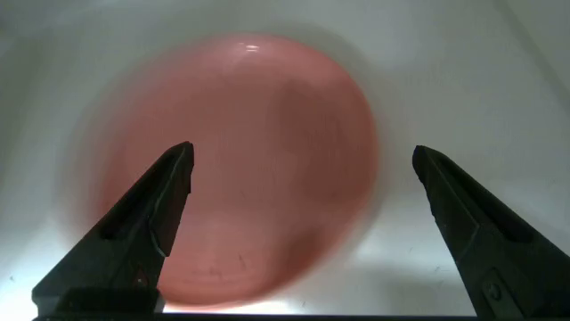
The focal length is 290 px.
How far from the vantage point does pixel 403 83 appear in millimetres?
185

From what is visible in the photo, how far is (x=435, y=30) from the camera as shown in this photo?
19.6 cm

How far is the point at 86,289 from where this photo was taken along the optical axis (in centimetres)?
6.3

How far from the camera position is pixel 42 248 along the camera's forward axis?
20.6 centimetres

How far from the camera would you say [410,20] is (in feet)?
0.646

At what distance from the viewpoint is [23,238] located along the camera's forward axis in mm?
219
